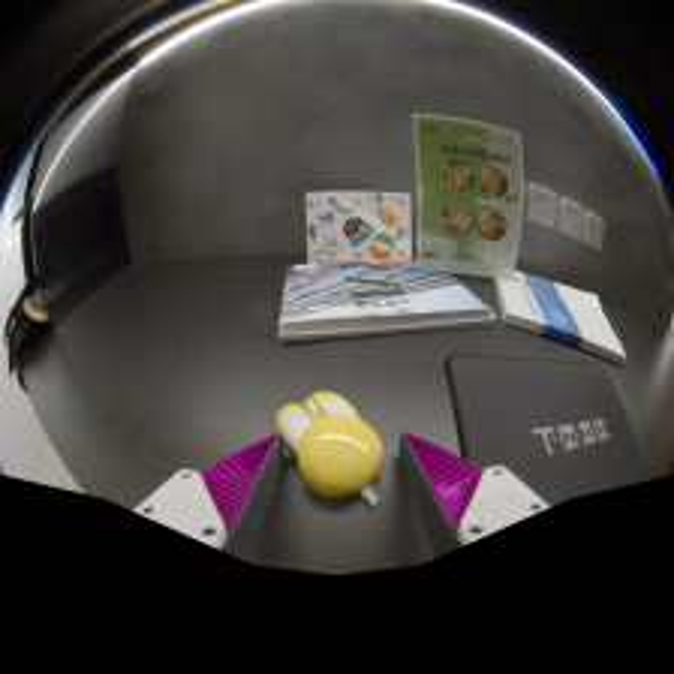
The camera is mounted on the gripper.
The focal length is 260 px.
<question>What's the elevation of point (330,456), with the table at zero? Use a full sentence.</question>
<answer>Measured up from the table, point (330,456) is at 4.7 centimeters.</answer>
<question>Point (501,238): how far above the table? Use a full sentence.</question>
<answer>Relative to the table, the height of point (501,238) is 10.1 centimeters.</answer>
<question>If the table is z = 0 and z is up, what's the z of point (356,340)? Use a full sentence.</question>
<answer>Relative to the table, the height of point (356,340) is 0.0 centimeters.</answer>
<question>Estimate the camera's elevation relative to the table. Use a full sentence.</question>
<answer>The lens's height over the table is 19.3 centimeters.</answer>
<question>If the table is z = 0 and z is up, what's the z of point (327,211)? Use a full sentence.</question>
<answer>Relative to the table, the height of point (327,211) is 10.9 centimeters.</answer>
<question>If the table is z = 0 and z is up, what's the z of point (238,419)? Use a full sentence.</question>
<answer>Relative to the table, the height of point (238,419) is 0.0 centimeters.</answer>
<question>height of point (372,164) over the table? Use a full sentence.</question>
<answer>Point (372,164) is 21.1 centimeters above the table.</answer>
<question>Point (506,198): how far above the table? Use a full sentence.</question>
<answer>Relative to the table, the height of point (506,198) is 18.4 centimeters.</answer>
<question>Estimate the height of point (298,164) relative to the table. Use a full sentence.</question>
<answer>Measured up from the table, point (298,164) is at 21.4 centimeters.</answer>
